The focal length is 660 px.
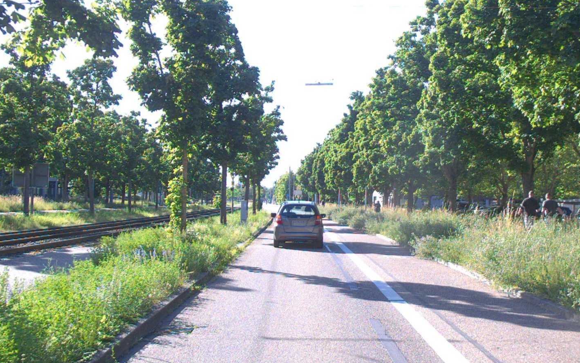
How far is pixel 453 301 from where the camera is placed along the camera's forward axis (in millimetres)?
10349

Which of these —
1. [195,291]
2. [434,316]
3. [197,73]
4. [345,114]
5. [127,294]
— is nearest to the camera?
[127,294]

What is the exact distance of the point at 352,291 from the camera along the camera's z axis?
11.5m

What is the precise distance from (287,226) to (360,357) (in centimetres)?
1457

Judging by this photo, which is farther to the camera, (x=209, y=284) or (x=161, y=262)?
(x=209, y=284)

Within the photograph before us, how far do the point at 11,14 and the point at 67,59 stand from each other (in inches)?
120

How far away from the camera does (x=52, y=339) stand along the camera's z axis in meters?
5.18

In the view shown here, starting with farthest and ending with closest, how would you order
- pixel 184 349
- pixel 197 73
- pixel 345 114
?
pixel 345 114 > pixel 197 73 > pixel 184 349

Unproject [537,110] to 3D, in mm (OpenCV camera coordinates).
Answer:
(7335, -2012, 19346)

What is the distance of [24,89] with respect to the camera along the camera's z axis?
33743mm

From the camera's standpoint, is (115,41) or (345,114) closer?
(115,41)

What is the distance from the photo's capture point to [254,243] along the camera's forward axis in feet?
78.0

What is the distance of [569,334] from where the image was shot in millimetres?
7647

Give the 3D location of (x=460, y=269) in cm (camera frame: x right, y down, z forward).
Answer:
(393, 194, 1503)

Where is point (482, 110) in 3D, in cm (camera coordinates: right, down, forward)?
(940, -331, 3196)

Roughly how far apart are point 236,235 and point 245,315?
1456 cm

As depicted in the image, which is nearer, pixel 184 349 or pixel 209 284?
pixel 184 349

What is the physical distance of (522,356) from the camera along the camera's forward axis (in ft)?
21.7

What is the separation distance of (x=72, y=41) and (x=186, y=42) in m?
7.05

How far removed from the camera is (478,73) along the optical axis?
30431mm

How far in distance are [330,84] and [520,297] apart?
28189 millimetres

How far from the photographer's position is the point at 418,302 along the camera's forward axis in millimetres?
10185

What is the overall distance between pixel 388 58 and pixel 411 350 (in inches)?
1422
